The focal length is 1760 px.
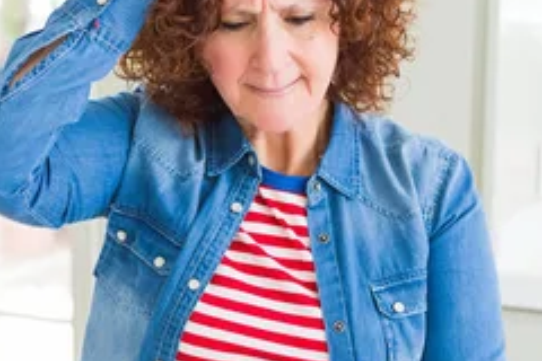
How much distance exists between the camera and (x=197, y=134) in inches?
77.7

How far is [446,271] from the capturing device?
1.93 m

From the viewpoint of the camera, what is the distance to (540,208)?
3.14 meters

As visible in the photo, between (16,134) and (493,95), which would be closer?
(16,134)

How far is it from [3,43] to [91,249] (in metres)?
0.49

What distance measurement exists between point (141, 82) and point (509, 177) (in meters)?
1.13

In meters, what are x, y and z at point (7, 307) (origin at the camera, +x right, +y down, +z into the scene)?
(-0.54, 0.26, 3.58)

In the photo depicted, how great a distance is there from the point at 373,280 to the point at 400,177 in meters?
0.12

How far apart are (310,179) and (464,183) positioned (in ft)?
0.56

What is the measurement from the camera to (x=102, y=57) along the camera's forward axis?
1.81m

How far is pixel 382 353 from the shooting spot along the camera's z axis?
1908mm

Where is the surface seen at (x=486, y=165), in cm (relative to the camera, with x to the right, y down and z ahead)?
(36, -2, 299)

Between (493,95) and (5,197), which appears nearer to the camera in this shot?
(5,197)

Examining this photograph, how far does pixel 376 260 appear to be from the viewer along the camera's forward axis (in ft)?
6.27

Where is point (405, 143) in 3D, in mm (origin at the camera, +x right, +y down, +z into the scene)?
(150, -42, 1979)

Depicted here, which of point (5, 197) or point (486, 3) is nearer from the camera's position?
point (5, 197)

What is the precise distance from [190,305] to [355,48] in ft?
1.13

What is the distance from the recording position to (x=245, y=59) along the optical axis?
1.86m

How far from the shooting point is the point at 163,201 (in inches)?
76.1

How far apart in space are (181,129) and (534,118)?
1290mm

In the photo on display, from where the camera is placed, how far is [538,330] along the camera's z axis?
2861 mm
